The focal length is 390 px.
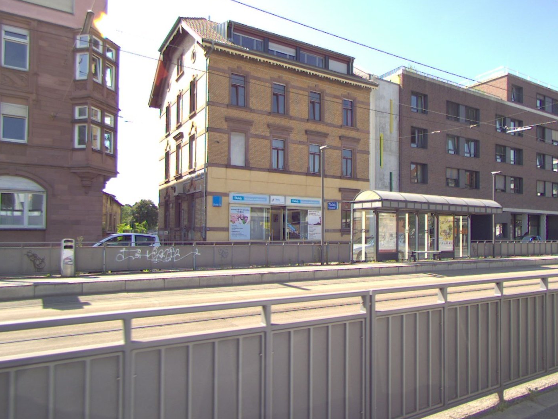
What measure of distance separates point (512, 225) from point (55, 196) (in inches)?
1795

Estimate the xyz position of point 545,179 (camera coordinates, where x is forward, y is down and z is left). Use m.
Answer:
(44.50, -3.25, -30.24)

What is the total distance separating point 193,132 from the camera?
25.8 m

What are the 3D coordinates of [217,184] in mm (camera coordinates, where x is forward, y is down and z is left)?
(24303, -1503, 3813)

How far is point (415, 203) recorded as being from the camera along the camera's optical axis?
16.5 m

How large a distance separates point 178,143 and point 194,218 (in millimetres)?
6776

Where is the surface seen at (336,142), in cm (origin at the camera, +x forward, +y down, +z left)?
(2931, -480, -432)

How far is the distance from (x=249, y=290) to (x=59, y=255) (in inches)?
214

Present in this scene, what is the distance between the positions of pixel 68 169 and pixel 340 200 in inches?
707

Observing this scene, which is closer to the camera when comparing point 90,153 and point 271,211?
point 90,153

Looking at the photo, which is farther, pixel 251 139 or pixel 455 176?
pixel 455 176

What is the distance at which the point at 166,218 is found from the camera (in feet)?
102

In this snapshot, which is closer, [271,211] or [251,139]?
[251,139]

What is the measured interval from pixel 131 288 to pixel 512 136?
42943mm

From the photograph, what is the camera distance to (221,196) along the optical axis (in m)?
24.4

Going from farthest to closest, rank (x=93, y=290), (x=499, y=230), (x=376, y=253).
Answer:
(x=499, y=230) > (x=376, y=253) > (x=93, y=290)

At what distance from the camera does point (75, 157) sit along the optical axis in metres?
20.0

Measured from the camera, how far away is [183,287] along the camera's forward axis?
34.1ft

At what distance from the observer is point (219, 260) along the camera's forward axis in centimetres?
1379

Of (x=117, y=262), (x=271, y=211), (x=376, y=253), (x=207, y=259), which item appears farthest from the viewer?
(x=271, y=211)

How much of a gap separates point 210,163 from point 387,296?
16.8 metres

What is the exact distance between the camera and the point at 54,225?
19.7 metres

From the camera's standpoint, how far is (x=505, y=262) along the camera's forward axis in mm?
18946
